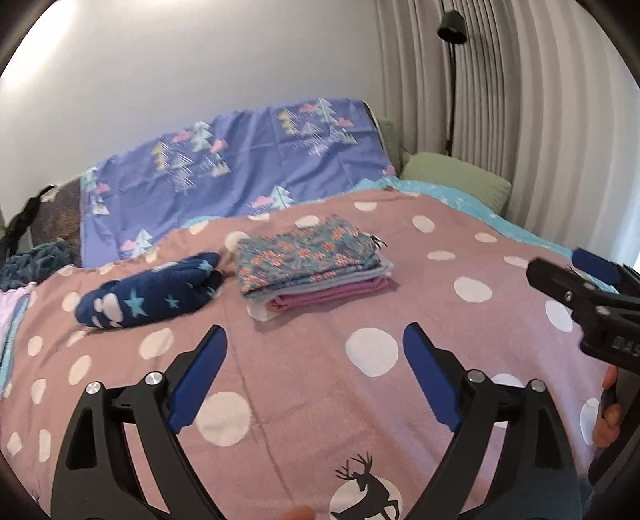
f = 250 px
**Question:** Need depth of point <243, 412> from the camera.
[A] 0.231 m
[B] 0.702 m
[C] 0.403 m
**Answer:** A

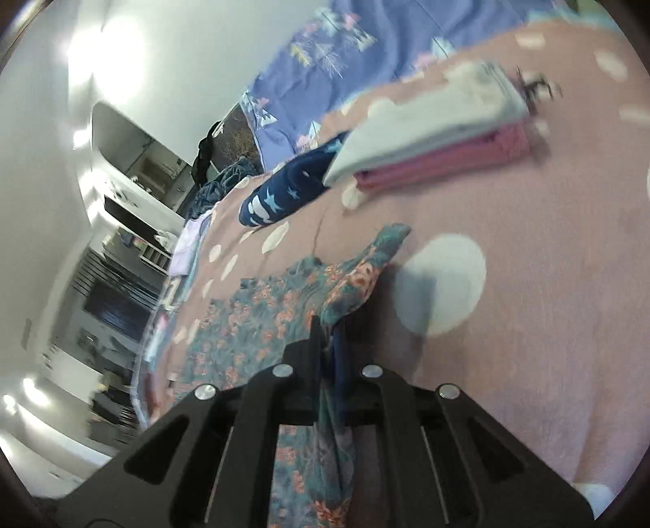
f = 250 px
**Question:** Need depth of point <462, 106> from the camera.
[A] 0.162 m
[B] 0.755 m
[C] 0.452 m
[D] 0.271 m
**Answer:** A

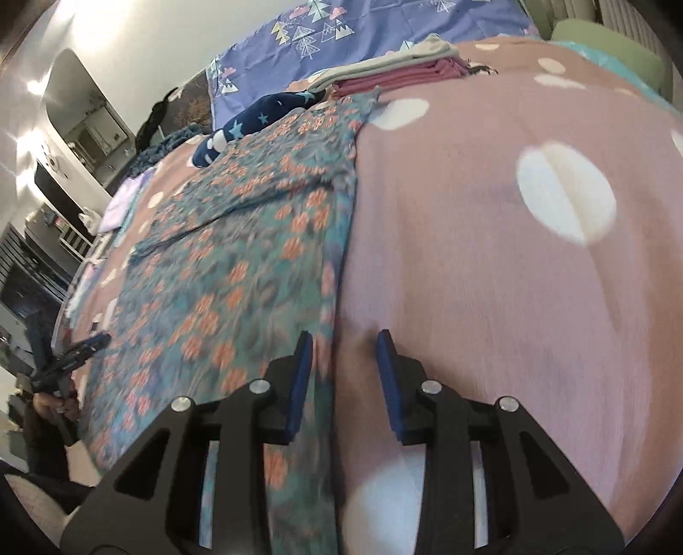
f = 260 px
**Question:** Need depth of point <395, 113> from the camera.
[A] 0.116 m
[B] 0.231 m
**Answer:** B

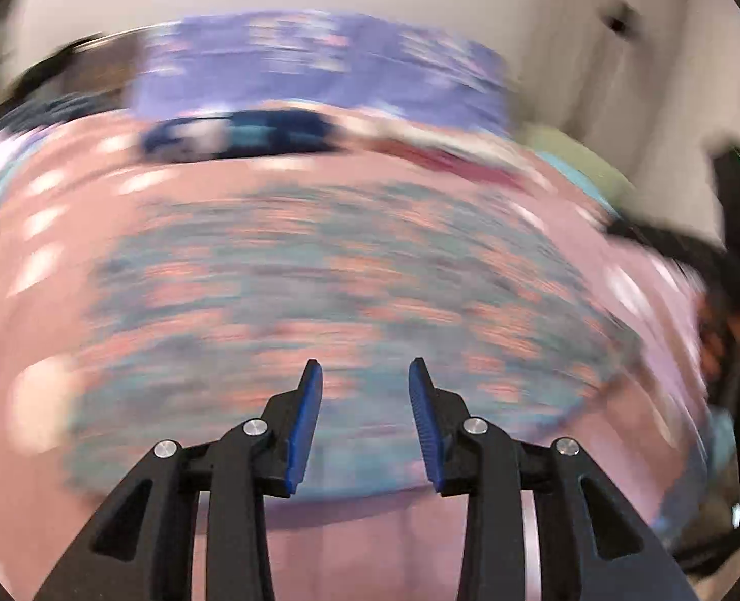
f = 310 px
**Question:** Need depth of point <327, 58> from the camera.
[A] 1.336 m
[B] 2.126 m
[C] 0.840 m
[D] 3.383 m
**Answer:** C

